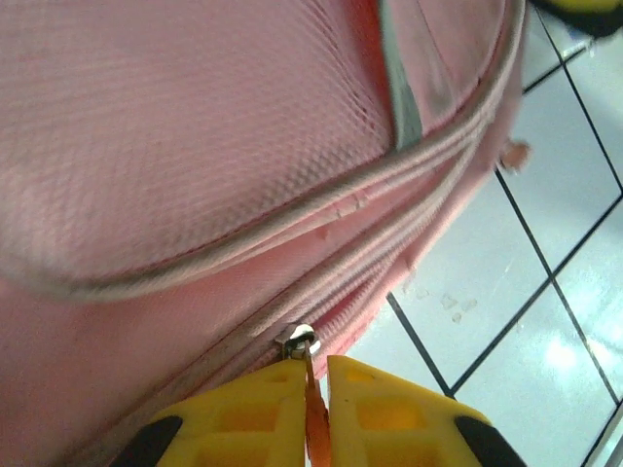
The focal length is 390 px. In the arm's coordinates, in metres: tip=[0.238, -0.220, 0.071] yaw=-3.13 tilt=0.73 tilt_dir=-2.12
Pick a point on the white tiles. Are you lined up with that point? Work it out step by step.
White tiles: pixel (572, 356)
Going straight down, the gripper lands at: (246, 343)
Offset right in the picture ≈ 0.200 m
Offset up in the picture ≈ -0.019 m
Picture right, in the arm's axes = (cos(yaw), sin(yaw)) = (cos(-3.13), sin(-3.13)) = (-1.000, -0.012)
Picture up, in the arm's axes = (-sin(yaw), cos(yaw)) = (0.012, -1.000)
Move = offset right * picture right + offset up * picture up = 0.200 * (-1.000, -0.012) + (-0.019) * (0.012, -1.000) = (-0.200, 0.017) m
Target = tip + move = (0.238, -0.220) + (-0.200, 0.017) = (0.038, -0.203) m
Length of the move = sqrt((-0.200)^2 + 0.017^2) = 0.201 m
Lined up (within 0.02 m)? 0.201 >= 0.02, so no
